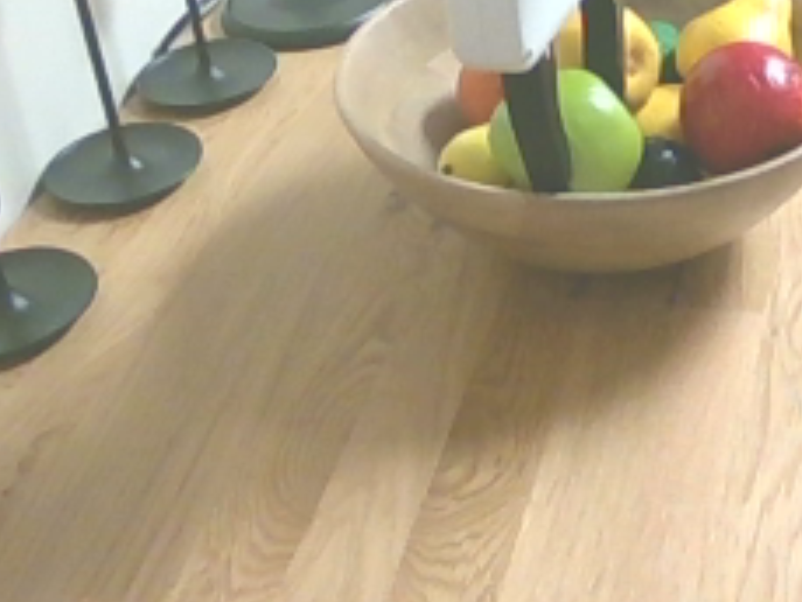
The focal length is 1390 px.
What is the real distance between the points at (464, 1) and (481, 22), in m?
0.012
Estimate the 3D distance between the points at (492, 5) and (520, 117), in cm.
9.3
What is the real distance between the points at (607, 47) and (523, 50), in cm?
15.3
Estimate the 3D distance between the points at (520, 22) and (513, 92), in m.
0.073
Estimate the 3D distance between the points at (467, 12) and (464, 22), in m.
0.005
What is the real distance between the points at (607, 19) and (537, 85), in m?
0.100
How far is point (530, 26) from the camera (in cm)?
60.5
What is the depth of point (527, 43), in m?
0.602
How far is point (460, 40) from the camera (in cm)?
60.5
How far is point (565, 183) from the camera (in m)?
0.691
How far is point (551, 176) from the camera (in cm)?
69.1
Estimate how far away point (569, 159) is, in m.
0.682
